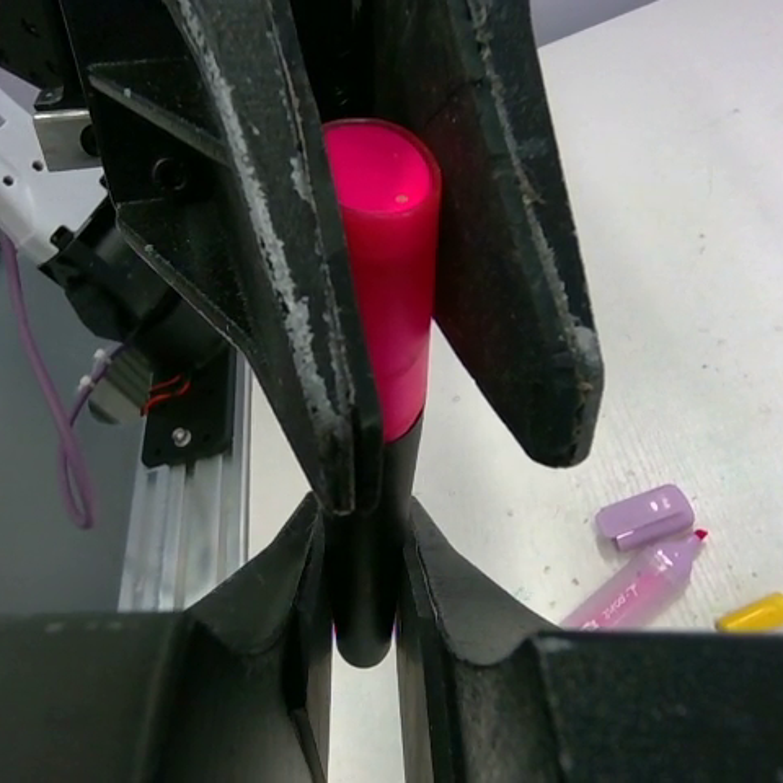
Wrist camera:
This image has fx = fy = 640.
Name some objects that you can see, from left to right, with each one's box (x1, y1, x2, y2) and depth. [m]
pink marker: [325, 119, 442, 442], 0.060 m
pink marker: [561, 530, 708, 630], 0.298 m
purple marker cap: [595, 484, 695, 551], 0.308 m

